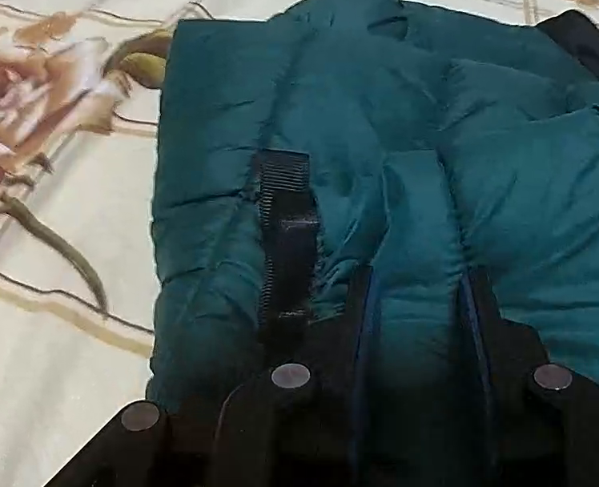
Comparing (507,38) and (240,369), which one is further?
(507,38)

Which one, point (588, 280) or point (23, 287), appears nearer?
point (588, 280)

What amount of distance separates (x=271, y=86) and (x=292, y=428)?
106 millimetres

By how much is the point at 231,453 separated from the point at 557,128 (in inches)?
4.68

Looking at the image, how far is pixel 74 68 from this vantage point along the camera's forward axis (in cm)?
25.8

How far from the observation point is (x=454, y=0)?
294 millimetres

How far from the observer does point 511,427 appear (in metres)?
0.069

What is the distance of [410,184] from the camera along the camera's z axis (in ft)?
0.407

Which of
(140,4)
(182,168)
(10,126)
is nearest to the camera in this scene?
(182,168)

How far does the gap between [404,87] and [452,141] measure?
2.6 centimetres

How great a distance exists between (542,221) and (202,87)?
113 mm

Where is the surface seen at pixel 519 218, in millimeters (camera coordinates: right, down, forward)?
(57, -6, 120)

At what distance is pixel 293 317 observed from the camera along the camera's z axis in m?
0.115

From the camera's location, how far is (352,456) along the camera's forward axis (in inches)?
2.75

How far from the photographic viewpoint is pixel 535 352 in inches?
3.25

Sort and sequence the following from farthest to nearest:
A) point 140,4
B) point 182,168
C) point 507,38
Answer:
point 140,4 > point 507,38 > point 182,168

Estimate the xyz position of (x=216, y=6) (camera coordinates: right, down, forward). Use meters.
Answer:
(-0.059, -0.146, 0.286)

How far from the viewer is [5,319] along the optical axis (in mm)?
161

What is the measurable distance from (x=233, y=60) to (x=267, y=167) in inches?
1.98

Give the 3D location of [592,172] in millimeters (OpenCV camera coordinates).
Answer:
(81, -18, 119)

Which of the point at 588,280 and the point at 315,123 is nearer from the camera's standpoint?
the point at 588,280

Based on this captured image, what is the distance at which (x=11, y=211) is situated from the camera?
7.59 inches
